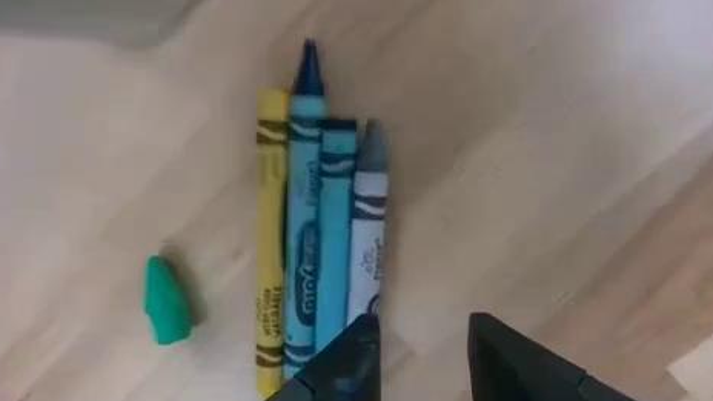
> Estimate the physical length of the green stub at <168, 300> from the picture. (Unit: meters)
0.024 meters.
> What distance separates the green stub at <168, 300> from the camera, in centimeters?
13.3 centimeters.
